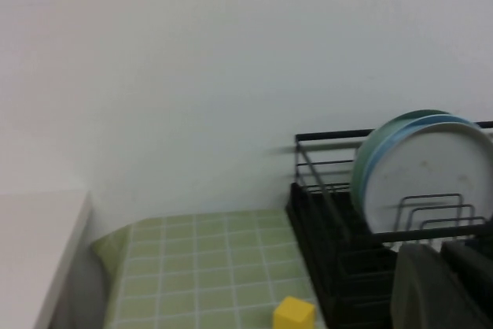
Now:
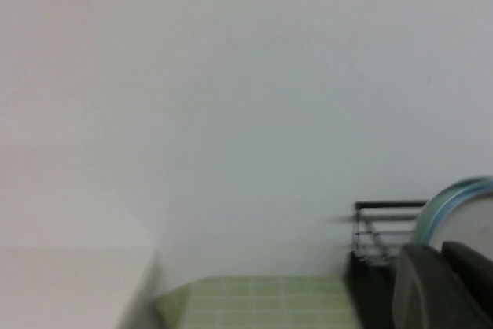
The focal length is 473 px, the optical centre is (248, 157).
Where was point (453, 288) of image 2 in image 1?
on the gripper
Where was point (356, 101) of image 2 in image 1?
[297, 27]
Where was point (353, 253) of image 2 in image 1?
[296, 183]
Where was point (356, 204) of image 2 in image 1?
[296, 137]
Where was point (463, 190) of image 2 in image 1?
[406, 123]
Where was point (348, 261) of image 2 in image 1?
[290, 192]
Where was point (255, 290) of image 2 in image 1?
[197, 228]
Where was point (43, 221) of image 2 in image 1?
out of view
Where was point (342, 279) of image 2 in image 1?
[285, 209]
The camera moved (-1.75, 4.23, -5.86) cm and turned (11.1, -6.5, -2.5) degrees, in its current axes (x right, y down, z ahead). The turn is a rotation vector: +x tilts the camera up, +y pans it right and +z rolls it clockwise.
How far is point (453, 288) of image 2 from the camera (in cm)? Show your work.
Same point in image 1: it moves with the camera, so can't triangulate
Estimated depth: about 8.8 cm
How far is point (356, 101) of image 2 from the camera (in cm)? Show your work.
Same point in image 1: (297, 27)
Lens distortion: small
Without the rotation = (297, 27) rotated by (-11.1, 6.5, 2.5) degrees = (353, 124)
Parallax in y = 124 - 101 = 23 px
Pixels from centre = 124 - 157 = -33 px
Depth = (focal length * move down - pixels from centre * move ahead) / parallax = (473 * 4.23 - (-33) * (-5.86)) / 23 = (2000.79 - 193.38) / 23 = 1807.41 / 23 = 78.6 cm
